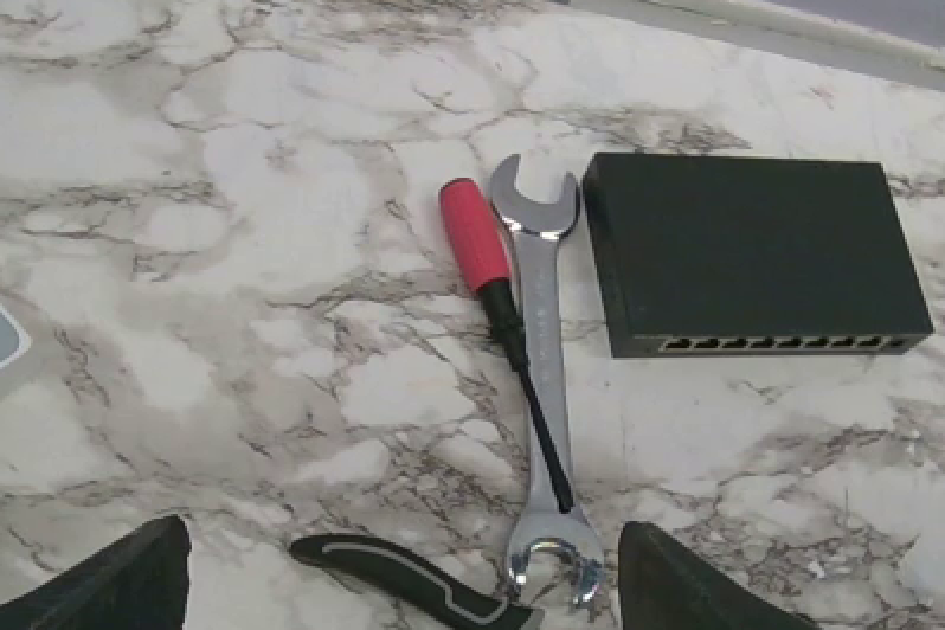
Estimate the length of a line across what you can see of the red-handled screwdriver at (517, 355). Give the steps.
True span ~ 16.5 cm
Edge pixels: (455, 180), (572, 508)
Apparent span = sqrt((572 - 455)**2 + (508 - 180)**2) = 348 px
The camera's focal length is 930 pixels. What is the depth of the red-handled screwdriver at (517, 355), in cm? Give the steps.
Distance = focal length * true span / apparent span = 930 * 16.5 / 348 = 44.1 cm
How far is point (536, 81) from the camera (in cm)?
49.1
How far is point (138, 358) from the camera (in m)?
0.39
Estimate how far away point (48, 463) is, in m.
0.37
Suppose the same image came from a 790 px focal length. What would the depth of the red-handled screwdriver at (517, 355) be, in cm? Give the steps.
Distance = focal length * true span / apparent span = 790 * 16.5 / 348 = 37.5 cm
